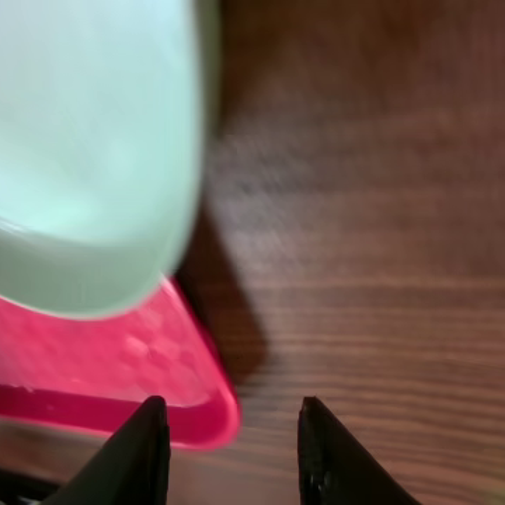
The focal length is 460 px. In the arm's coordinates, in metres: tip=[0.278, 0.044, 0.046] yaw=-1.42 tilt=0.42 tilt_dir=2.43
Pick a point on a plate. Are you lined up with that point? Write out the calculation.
Plate: pixel (2, 117)
Spot straight below the gripper: (297, 248)
Error right in the image ≈ -0.096 m
Error up in the image ≈ 0.029 m
Image right, in the arm's axes = (cos(yaw), sin(yaw)) = (cos(-1.42), sin(-1.42)) = (0.150, -0.989)
Image up, in the arm's axes = (-sin(yaw), cos(yaw)) = (0.989, 0.150)
Move = error right × image right + error up × image up = -0.096 × (0.150, -0.989) + 0.029 × (0.989, 0.150) = (0.014, 0.099) m
Goal = tip + move = (0.278, 0.044) + (0.014, 0.099) = (0.292, 0.143) m
Length of the move = √(0.014² + 0.099²) = 0.100 m
Lined up (within 0.02 m)? 0.100 ≥ 0.02, so no
